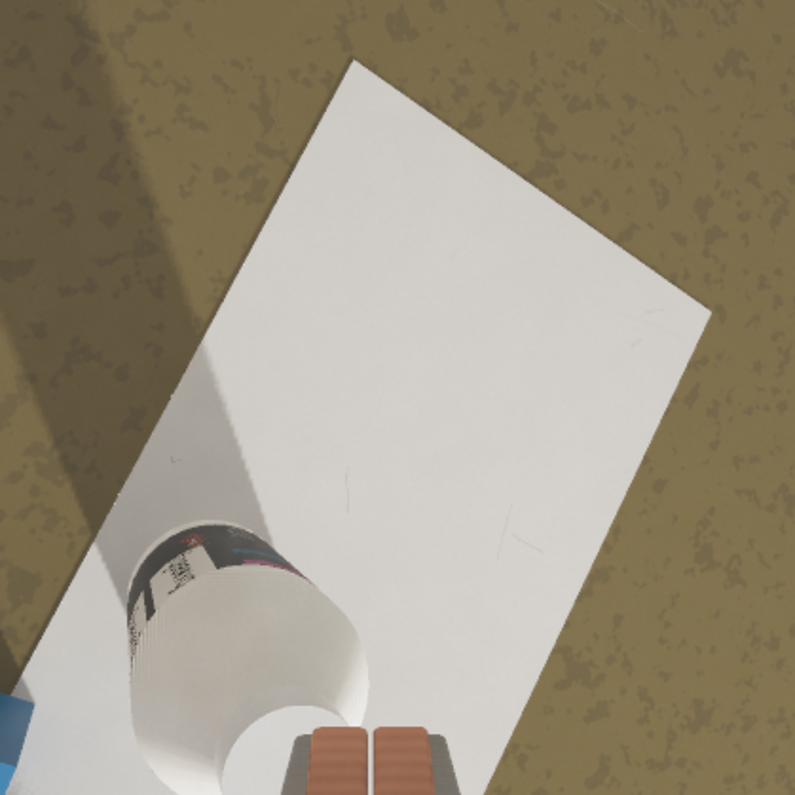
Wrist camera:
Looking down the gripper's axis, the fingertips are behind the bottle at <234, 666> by 7.3 centimetres.
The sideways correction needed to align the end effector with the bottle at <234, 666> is 3.2 centimetres left.
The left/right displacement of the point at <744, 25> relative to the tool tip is 18.3 centimetres right.
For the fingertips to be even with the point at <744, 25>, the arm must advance 34.3 centimetres.
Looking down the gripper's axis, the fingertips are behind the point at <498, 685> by 22.9 centimetres.
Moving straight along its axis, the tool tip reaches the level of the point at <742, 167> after 32.7 centimetres.
